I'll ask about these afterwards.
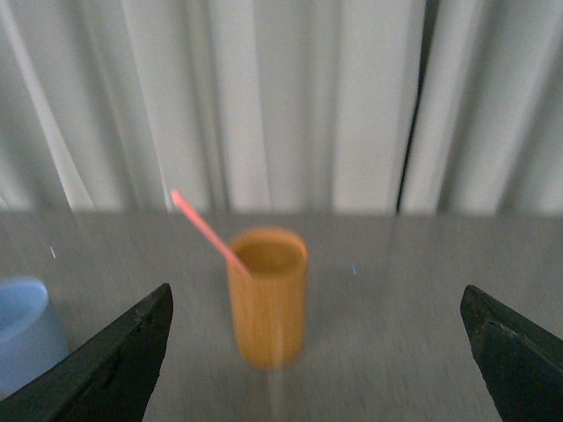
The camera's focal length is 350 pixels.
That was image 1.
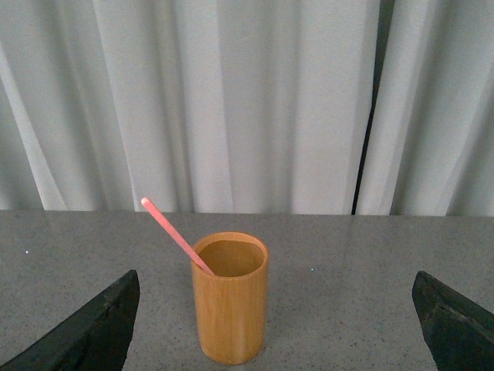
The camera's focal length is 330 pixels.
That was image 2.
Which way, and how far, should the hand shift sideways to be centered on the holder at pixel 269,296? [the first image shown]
2.1 centimeters left

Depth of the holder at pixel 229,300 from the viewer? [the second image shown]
32.1 centimeters

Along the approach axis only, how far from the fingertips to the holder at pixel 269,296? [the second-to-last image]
16.1 centimeters

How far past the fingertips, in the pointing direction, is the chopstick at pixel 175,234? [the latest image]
17.2 centimeters

